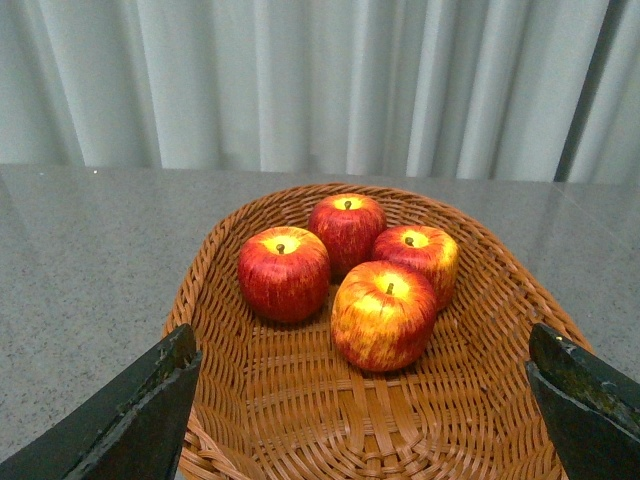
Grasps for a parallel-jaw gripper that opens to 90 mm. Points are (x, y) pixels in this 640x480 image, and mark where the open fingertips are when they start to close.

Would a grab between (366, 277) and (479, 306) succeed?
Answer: No

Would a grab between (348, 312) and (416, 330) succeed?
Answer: No

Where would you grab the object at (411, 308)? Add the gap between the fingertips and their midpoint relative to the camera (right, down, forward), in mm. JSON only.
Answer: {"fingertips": [[323, 304], [446, 340]], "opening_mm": 84, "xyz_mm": [41, 50, 266]}

